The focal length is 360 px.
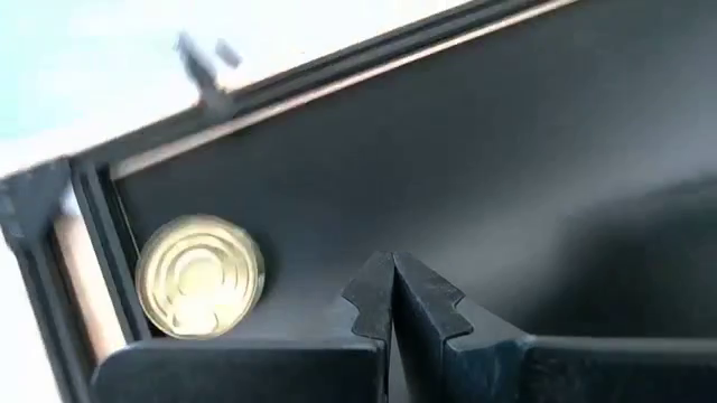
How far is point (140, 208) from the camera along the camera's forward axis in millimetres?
305

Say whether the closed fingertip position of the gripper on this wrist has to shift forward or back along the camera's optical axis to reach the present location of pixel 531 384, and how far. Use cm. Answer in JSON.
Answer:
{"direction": "back", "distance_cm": 7.3}

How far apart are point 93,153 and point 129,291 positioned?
0.389 ft

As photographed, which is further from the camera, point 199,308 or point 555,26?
point 555,26

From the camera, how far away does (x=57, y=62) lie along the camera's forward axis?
1.051 ft

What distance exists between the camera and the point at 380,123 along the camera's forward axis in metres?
0.32

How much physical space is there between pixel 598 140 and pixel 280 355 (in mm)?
376

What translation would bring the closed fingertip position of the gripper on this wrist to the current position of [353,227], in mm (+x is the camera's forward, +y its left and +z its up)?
(201, 16, -1)

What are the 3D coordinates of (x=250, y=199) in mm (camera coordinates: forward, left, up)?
(311, 95, 4)

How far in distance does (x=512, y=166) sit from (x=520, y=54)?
108 millimetres

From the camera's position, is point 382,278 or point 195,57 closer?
point 382,278

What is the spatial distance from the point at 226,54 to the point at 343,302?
1.024 ft

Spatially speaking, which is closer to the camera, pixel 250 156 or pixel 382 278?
pixel 382 278

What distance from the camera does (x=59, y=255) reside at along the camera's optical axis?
29.2 centimetres

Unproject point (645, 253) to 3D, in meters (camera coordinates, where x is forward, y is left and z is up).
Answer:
(0.315, -0.251, -0.043)

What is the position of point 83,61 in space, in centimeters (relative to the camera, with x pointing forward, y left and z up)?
(32.1, 24.8, 12.8)

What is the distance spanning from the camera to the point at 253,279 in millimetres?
277

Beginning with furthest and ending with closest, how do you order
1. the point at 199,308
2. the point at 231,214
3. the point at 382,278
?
the point at 231,214 > the point at 199,308 > the point at 382,278

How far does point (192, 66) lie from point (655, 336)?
45.5 cm

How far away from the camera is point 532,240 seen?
314mm

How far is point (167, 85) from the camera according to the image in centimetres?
30.9

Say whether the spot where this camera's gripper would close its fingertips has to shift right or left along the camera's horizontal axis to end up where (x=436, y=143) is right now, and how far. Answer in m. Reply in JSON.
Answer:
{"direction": "right", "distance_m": 0.057}

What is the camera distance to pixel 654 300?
312mm

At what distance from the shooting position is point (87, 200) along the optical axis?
0.964 feet

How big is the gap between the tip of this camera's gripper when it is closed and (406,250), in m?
0.20

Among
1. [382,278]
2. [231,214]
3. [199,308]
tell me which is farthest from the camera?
[231,214]

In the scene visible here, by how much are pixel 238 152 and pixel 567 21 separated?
0.33 metres
